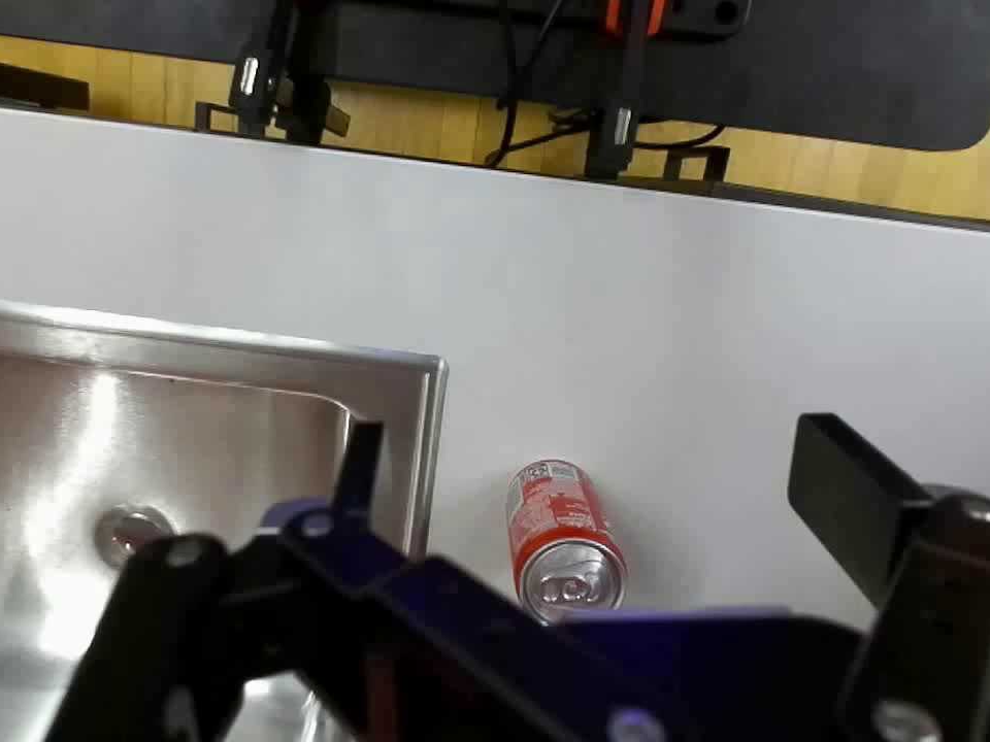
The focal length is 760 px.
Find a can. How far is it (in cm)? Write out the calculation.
Position in the image: (567, 558)
Edge pixels: (511, 548), (610, 528)
Apparent span = sqrt((610 - 511)**2 + (548 - 528)**2) = 101 px
True span ~ 5.0 cm
Distance = focal length * true span / apparent span = 760 * 5.0 / 101 = 37.6 cm
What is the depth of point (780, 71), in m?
0.422
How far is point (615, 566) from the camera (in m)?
0.363
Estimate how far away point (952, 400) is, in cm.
45.2
